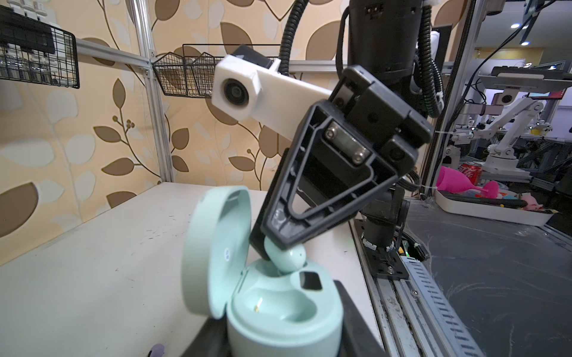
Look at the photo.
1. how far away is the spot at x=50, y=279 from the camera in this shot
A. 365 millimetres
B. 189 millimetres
A
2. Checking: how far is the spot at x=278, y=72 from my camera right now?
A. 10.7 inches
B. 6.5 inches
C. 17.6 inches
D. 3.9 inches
B
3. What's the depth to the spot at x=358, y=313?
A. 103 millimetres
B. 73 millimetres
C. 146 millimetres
B
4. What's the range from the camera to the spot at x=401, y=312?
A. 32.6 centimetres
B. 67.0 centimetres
A
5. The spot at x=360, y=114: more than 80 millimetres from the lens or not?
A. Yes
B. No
A
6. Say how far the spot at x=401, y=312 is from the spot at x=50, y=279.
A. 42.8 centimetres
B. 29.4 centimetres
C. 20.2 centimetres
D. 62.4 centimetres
D
